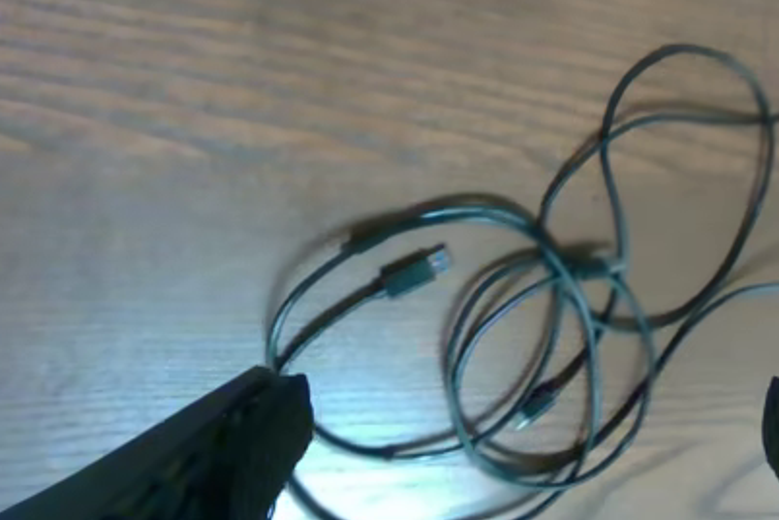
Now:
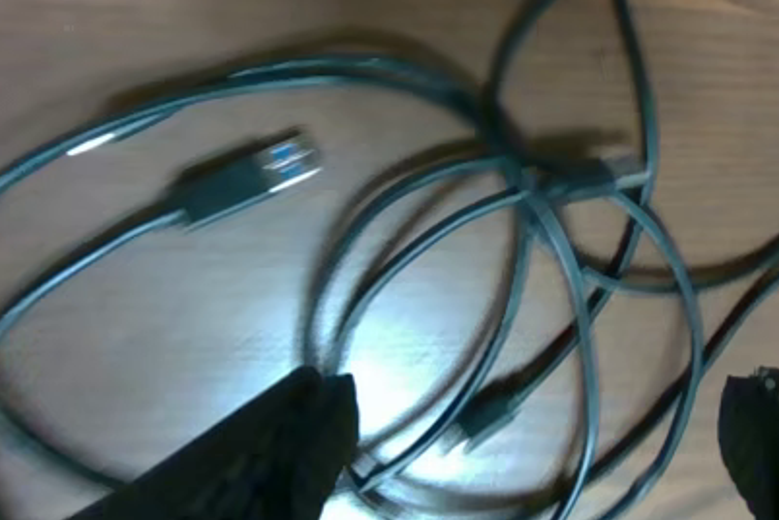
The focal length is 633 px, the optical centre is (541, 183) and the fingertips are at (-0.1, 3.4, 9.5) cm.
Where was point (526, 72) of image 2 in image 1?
[558, 211]
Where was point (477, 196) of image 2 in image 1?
[537, 278]
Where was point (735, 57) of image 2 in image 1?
[667, 198]
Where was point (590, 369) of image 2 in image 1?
[594, 377]
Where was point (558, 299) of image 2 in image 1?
[575, 336]
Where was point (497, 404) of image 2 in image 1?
[543, 397]
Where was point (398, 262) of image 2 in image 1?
[495, 316]
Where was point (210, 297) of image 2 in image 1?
[396, 337]
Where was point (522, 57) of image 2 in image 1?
[556, 202]
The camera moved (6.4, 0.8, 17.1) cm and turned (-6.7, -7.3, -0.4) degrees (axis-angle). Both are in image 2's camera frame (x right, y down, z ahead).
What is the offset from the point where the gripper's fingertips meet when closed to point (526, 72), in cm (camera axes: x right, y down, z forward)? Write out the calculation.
In image 1: (558, 211)
Lens distortion: small
Without the rotation = (558, 211) rotated by (6.7, 7.3, 0.4) degrees = (640, 137)
Shift in x = 640 - 526 = 114 px
Pixels from centre = 640 - 541 = 99 px
Depth = (focal length * move right - pixels from centre * move ahead) / shift = (633 * 6.4 - 99 * 17.1) / 114 = (4051.2 - 1692.9) / 114 = 2358.3 / 114 = 20.7 cm
Right of the camera = (x - centre x) * depth / focal length = (526 - 541) * 20.7 / 633 = -0.5 cm
Down from the camera = (y - centre y) * depth / focal length = (72 - 183) * 20.7 / 633 = -3.6 cm
From the fingertips = (right, down, depth) - fingertips = (-0.5, -3.6, 20.7) - (-0.1, 3.4, 9.5) = (-0.4, -7.0, 11.2) cm
Between the fingers? no
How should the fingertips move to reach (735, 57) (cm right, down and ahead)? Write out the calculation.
In image 1: (667, 198)
Lens distortion: small
Without the rotation = (667, 198) rotated by (6.7, 7.3, 0.4) degrees = (754, 124)
Shift in y = 124 - 57 = 67 px
Pixels from centre = 124 - 183 = -59 px
Depth = (focal length * move down - pixels from centre * move ahead) / shift = (633 * 0.8 - (-59) * 17.1) / 67 = (506.4 - (-1008.9)) / 67 = 1515.3 / 67 = 22.6 cm
Right of the camera = (x - centre x) * depth / focal length = (735 - 541) * 22.6 / 633 = 6.9 cm
Down from the camera = (y - centre y) * depth / focal length = (57 - 183) * 22.6 / 633 = -4.5 cm
From the fingertips = (right, down, depth) - fingertips = (6.9, -4.5, 22.6) - (-0.1, 3.4, 9.5) = (7.0, -7.9, 13.1) cm
Between the fingers? no
